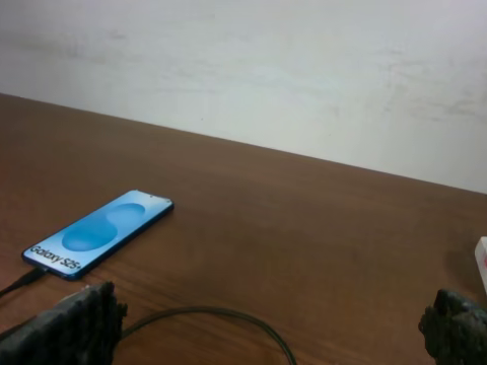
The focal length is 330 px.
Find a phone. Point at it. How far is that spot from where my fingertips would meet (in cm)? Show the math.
Where the fingertips would meet: pixel (276, 302), depth ≈ 9.5 cm
Phone: pixel (75, 248), depth ≈ 34.7 cm
Ahead = object depth - fingertip depth = 34.7 - 9.5 = 25.2 cm
Right of the fingertips ≈ -21.4 cm
Down from the fingertips ≈ 3.7 cm
Total distance = √(ahead² + right² + down²) = √(25.2² + (-21.4)² + 3.7²) = 33.3 cm
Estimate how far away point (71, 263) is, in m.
0.327
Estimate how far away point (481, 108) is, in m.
0.520
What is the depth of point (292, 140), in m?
0.641
